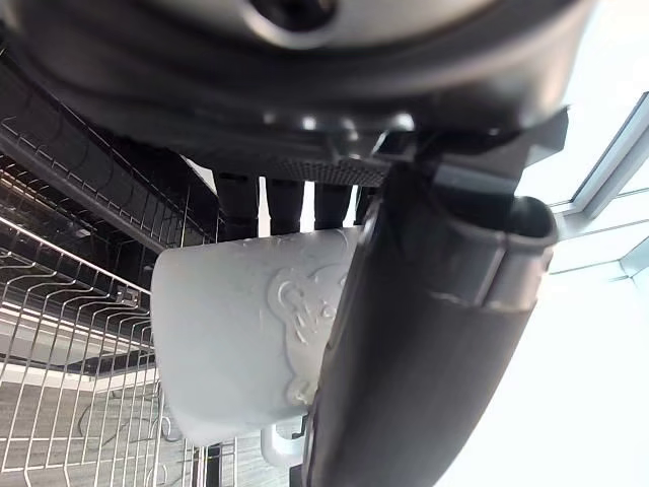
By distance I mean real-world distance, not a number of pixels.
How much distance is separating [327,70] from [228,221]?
9.8 cm

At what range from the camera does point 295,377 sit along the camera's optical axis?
0.320ft

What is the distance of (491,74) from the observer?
4.8 cm

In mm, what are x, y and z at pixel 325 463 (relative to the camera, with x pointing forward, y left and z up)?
(74, 3, -50)

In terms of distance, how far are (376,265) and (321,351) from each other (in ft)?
0.166

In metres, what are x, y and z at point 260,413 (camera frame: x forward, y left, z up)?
(0.096, 0.024, -0.050)

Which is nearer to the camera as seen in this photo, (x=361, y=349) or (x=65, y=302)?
(x=361, y=349)

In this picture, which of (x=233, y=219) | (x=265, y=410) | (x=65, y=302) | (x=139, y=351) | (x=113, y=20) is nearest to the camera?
(x=113, y=20)

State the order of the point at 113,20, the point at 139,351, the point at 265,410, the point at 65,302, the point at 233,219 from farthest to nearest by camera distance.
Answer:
the point at 139,351 > the point at 65,302 > the point at 233,219 > the point at 265,410 > the point at 113,20

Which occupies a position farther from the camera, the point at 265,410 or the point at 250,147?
the point at 265,410

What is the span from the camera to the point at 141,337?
1.706 ft

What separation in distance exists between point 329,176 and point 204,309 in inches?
2.31

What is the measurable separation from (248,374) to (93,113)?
7.7 cm

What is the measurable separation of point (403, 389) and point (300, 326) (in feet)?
0.159

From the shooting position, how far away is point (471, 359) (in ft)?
0.185

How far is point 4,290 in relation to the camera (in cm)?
33.9

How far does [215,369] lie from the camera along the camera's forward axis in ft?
0.313

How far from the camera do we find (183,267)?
0.103m

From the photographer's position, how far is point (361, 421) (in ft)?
0.215

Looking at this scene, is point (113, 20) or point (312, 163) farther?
point (312, 163)

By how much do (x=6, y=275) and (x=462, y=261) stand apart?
46.3 cm

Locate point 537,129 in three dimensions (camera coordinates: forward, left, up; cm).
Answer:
(5.5, -3.6, 2.2)

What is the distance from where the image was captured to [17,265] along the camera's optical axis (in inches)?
12.49
